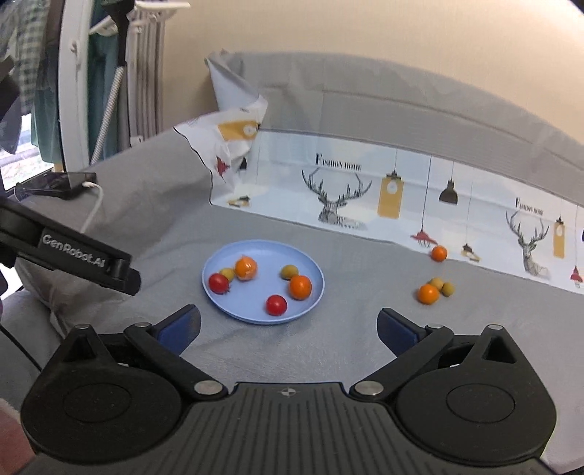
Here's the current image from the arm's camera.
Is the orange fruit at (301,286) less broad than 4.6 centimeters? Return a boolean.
true

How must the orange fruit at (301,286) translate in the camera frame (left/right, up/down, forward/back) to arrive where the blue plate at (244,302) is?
left 9 centimeters; down 3 centimeters; back 1 centimeter

